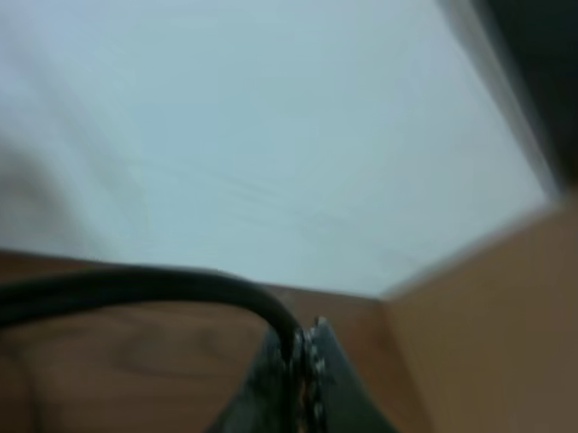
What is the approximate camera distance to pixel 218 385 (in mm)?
395

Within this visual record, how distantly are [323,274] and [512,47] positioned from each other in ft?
1.168

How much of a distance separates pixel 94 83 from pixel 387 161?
0.856ft

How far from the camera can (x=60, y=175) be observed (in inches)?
10.08

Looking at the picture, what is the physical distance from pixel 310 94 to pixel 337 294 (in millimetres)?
451

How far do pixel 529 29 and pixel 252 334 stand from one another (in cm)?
40.9

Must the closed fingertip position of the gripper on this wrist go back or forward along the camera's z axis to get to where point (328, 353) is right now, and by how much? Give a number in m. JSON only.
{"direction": "back", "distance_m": 0.020}

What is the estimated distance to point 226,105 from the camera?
255 mm

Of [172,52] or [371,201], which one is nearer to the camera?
[172,52]

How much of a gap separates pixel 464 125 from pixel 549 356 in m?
0.437

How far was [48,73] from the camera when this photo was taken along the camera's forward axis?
0.201 m

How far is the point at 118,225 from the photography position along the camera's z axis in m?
0.316

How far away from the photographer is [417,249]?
0.607 m

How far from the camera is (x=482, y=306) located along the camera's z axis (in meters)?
0.667

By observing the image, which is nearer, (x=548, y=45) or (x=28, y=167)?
(x=28, y=167)

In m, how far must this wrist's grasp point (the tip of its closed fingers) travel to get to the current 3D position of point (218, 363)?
0.345

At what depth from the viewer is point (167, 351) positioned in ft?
1.232

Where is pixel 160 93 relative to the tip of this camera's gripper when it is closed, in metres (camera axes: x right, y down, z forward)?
(-0.077, -0.108, 0.137)

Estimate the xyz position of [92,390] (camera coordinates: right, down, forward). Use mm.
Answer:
(-156, 138, 309)

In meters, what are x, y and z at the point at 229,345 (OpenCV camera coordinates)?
(-0.066, 0.143, 0.433)

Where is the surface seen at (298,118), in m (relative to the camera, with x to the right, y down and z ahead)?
(0.007, -0.073, 0.289)

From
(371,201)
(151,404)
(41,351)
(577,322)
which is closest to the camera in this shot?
(41,351)

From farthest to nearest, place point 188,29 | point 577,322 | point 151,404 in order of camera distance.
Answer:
point 577,322 → point 151,404 → point 188,29

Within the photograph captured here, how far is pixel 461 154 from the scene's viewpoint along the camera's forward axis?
1.364 feet

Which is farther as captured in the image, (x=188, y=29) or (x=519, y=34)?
(x=519, y=34)

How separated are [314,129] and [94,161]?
0.158m

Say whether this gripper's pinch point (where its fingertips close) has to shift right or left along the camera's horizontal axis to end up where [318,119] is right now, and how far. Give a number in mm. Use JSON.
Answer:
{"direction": "right", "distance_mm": 22}
